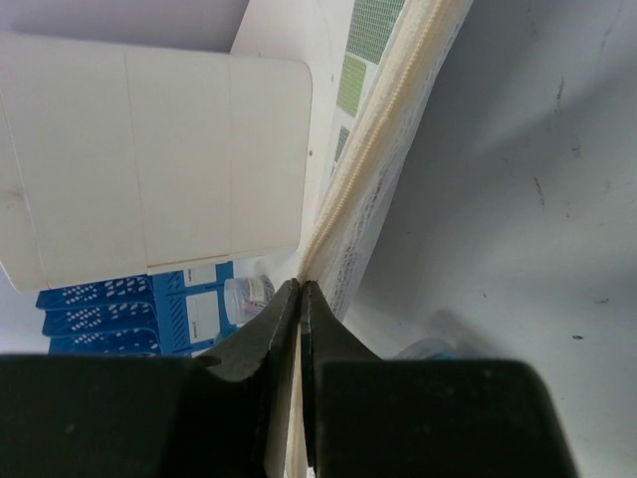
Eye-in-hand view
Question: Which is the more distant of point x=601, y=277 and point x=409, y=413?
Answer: point x=601, y=277

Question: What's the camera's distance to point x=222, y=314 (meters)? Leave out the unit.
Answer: 0.673

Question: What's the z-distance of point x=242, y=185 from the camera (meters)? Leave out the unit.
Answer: 0.360

